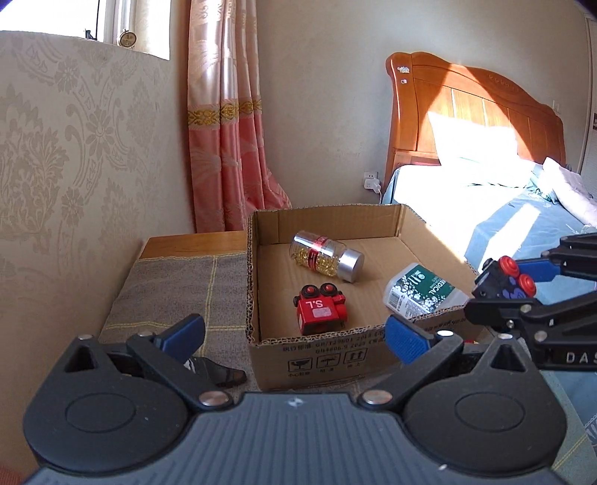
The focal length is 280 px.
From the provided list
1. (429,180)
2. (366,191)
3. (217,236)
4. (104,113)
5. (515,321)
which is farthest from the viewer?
(366,191)

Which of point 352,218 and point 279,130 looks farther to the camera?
point 279,130

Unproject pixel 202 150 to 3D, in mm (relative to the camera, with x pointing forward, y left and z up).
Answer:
(787, 285, 311)

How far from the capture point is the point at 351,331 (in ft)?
0.692

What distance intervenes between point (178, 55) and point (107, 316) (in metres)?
0.719

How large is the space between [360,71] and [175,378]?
1.552m

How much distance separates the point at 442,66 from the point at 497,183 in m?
0.725

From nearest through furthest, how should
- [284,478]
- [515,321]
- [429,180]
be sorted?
[284,478] → [515,321] → [429,180]

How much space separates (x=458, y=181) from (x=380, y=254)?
1.004 m

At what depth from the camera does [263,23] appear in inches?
39.66

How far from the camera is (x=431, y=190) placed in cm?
105.6

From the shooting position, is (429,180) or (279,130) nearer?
(429,180)

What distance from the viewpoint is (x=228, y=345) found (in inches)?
11.39

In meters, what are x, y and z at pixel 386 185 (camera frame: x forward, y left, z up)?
(1.430, -0.498, 0.355)

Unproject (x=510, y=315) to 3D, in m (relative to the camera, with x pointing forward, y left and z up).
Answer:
(0.128, -0.131, -0.039)

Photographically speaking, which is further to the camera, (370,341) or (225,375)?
(225,375)

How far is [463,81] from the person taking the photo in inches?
45.98

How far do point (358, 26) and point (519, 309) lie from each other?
5.076ft

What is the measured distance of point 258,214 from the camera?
0.411 metres

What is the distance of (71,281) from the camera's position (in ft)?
0.793

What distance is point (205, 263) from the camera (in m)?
0.406

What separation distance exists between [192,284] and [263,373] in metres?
0.193

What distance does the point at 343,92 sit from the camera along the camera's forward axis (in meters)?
1.272
